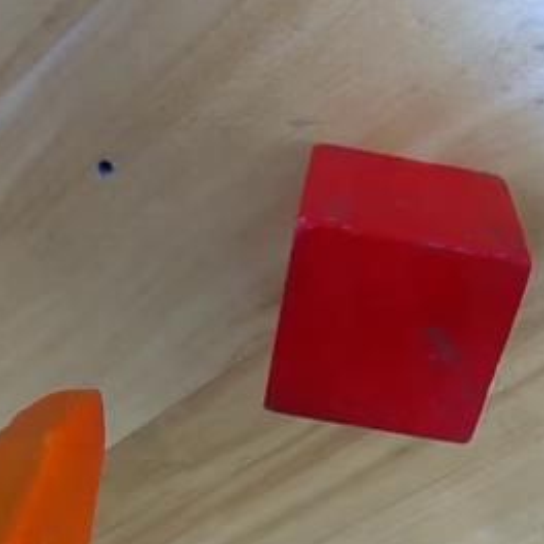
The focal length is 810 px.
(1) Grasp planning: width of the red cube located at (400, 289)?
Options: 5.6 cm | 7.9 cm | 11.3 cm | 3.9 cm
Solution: 3.9 cm
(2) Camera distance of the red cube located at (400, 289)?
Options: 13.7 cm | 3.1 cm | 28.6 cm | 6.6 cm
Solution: 13.7 cm
